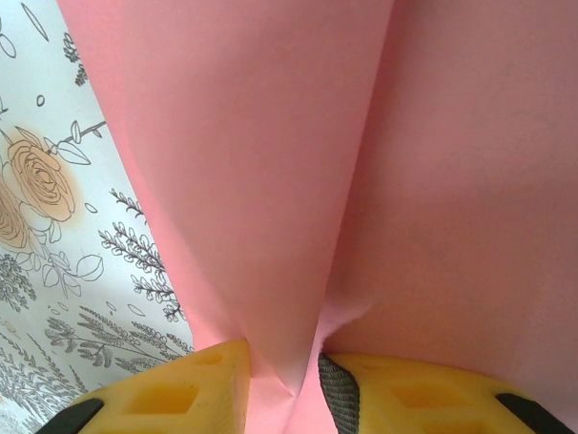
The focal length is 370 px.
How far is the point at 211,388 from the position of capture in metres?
0.066

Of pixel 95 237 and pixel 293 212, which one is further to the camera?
pixel 95 237

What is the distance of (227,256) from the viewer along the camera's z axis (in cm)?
8.7

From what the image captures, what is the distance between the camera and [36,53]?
85 mm

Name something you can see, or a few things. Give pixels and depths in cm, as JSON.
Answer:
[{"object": "pink sheet", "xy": [226, 127], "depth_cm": 7.0}]

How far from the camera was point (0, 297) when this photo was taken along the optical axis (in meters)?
0.177

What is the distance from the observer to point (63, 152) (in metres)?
0.098

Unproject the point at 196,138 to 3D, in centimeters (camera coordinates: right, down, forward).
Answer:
(-1.8, -1.6, 7.4)

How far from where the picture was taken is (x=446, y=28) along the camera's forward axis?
4.8cm

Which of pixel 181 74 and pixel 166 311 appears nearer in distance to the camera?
pixel 181 74

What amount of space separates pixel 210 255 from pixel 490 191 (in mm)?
61

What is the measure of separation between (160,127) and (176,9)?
23 millimetres

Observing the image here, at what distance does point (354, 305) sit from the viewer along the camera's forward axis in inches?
3.06

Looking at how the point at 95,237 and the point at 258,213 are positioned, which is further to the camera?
the point at 95,237

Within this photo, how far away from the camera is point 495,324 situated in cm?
6.5

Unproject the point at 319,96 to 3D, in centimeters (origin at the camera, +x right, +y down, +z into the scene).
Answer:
(0.5, -1.9, 6.0)

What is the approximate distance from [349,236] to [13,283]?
159mm

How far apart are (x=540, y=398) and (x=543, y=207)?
0.039 metres
